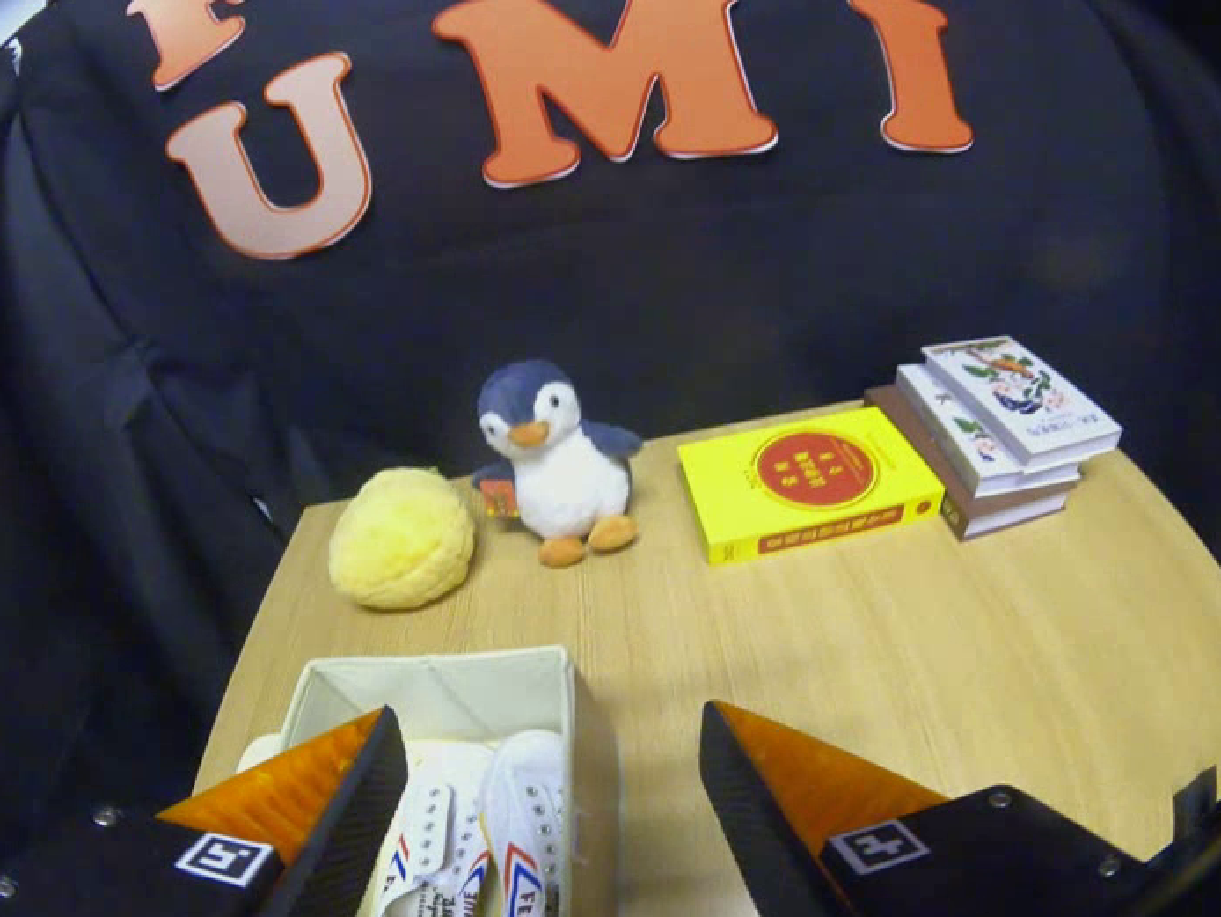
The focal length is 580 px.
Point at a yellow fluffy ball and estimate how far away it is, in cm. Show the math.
Pixel: (400, 537)
Opposite edges: (329, 540), (475, 540)
Apparent size = 475 - 329 = 146 px
Actual size ≈ 15.2 cm
Depth = focal length × actual size / apparent size = 580 × 15.2 / 146 = 60.4 cm
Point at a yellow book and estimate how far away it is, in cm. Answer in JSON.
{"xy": [808, 484], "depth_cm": 54.8}
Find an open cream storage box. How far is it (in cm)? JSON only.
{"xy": [438, 687], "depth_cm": 36.7}
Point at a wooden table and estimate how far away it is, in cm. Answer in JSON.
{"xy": [913, 655], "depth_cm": 39.4}
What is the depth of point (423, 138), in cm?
56.8
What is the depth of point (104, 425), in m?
0.76
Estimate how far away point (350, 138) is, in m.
0.57
